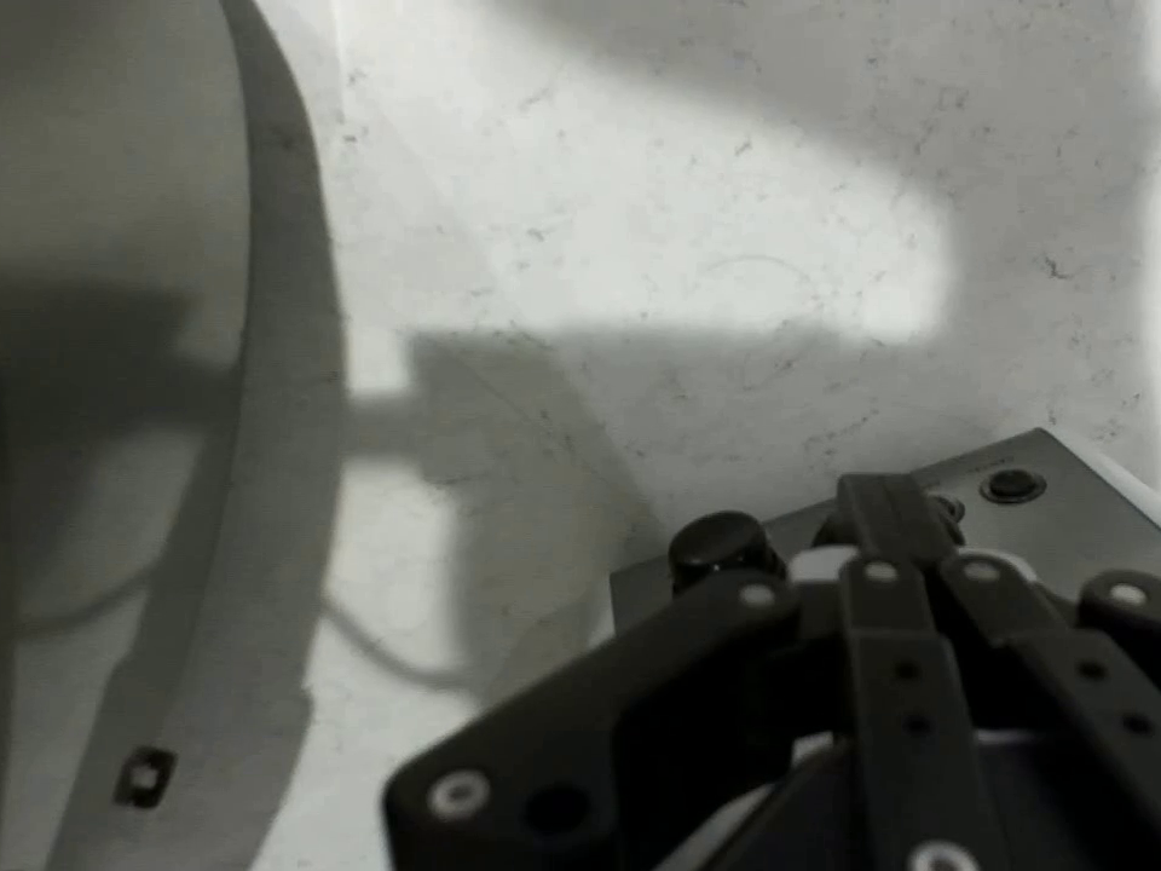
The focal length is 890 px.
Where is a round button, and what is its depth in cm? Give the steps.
Location: (1012, 485)
Edges: (980, 486), (1046, 486)
Size in pixels = 1046 - 980 = 66 px
Actual size ≈ 1.6 cm
Depth = focal length × actual size / size in pixels = 890 × 1.6 / 66 = 21.6 cm
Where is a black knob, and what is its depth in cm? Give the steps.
Location: (720, 547)
Edges: (668, 559), (766, 539)
Size in pixels = √((766 - 668)² + (559 - 539)²) = 100 px
Actual size ≈ 2.4 cm
Depth = focal length × actual size / size in pixels = 890 × 2.4 / 100 = 21.4 cm
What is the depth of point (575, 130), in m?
0.218
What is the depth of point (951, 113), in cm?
23.3
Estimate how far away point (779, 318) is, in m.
0.249
